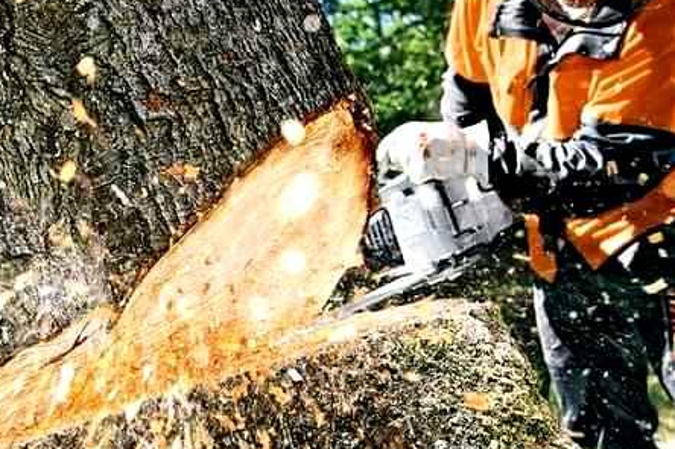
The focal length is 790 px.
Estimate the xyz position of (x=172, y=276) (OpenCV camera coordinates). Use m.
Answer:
(-0.26, 0.08, 1.22)

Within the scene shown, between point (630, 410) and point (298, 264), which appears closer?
point (298, 264)

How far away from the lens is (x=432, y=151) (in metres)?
2.15

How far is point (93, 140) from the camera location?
118 cm

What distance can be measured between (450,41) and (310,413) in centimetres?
190

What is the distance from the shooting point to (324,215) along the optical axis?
1.37 meters

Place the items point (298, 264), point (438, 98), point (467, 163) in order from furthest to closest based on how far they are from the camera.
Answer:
point (438, 98), point (467, 163), point (298, 264)

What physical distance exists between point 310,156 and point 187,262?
0.27 metres

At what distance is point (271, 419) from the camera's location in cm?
107

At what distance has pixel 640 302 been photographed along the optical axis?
237cm

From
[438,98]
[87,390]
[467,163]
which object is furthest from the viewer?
[438,98]

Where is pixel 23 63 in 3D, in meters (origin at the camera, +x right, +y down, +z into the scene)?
(-0.49, -0.25, 1.18)

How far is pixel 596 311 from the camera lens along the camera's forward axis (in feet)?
8.55

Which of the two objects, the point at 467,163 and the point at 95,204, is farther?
the point at 467,163

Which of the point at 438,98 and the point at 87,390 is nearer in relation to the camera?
the point at 87,390

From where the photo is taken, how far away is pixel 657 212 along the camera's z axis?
7.57 feet

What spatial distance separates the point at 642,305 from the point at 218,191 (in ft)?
5.09

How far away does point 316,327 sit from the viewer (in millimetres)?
1214

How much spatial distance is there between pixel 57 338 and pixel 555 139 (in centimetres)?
176

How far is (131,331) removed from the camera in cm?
119

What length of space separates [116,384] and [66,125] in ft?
1.32

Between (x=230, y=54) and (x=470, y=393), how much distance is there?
0.62 meters

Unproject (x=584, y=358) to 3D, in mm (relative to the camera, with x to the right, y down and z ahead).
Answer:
(738, 410, 2614)
